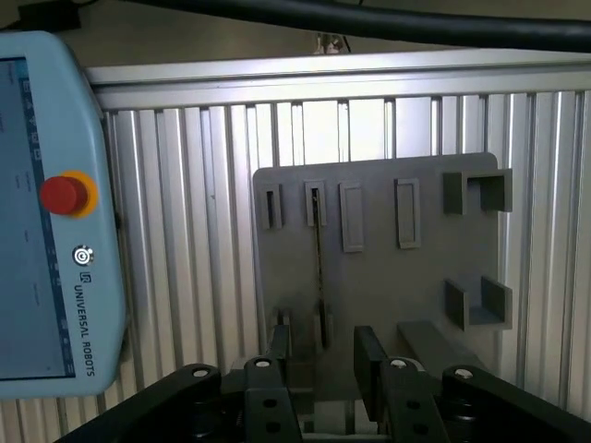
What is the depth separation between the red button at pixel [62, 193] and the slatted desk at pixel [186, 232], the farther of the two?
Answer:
62 mm
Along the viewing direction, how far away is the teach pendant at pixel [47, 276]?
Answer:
296 mm
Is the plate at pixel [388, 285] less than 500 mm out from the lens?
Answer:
yes
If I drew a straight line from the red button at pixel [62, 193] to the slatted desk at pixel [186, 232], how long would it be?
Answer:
100 mm
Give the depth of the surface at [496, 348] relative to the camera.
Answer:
326 mm
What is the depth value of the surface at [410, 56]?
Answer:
303 mm
